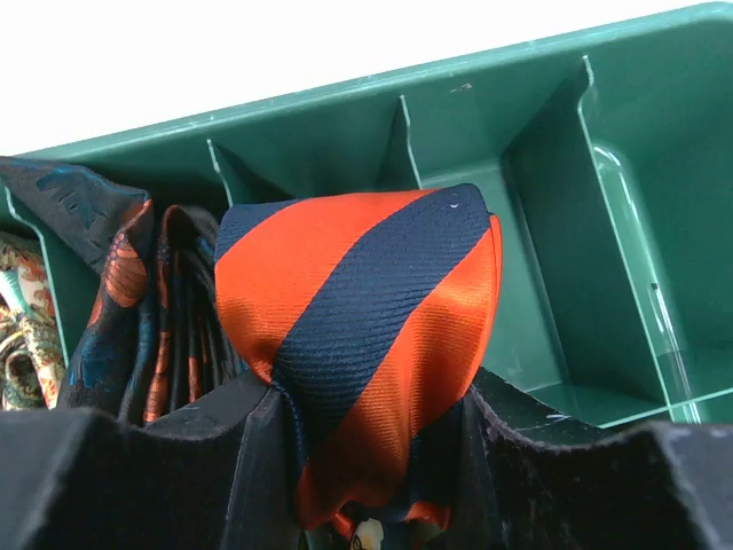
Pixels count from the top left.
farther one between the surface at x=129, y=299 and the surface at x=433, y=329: surface at x=129, y=299
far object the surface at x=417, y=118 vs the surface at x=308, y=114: surface at x=417, y=118
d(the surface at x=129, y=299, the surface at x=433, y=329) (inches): 3.3
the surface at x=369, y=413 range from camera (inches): 3.3
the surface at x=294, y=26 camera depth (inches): 8.6
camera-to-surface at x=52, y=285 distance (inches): 5.3
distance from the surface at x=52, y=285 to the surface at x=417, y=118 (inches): 5.0
